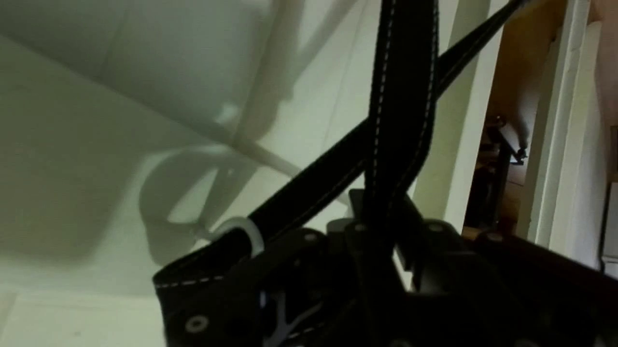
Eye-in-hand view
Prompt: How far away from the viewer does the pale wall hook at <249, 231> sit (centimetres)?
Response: 16.9 centimetres

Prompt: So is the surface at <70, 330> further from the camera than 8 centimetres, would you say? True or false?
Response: true

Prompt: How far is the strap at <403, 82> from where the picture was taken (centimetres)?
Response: 13.2 centimetres

